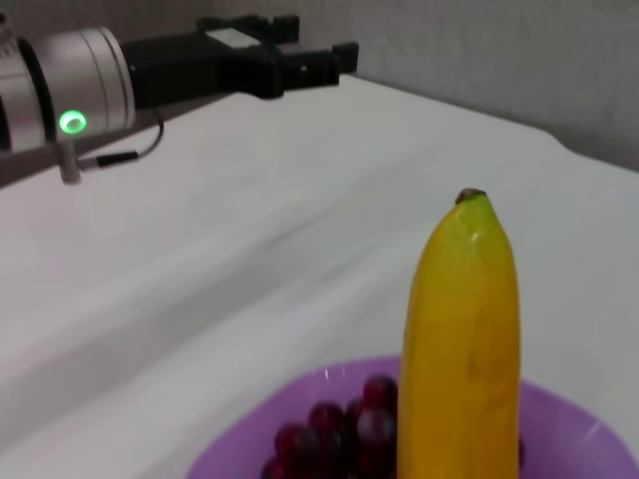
Operator: Estimate depth: pixel (x=565, y=263).
Robot: Approx. 48.8 cm.
Operator: Estimate the camera's range to pixel (x=193, y=295).
Robot: Approx. 47.8 cm.
Operator: Give the depth of pixel (x=403, y=281) relative to the camera.
Robot: Approx. 47.8 cm.
Operator: Measure how much further back pixel (x=484, y=95) is relative to pixel (x=190, y=255).
Robot: Approx. 19.2 cm.
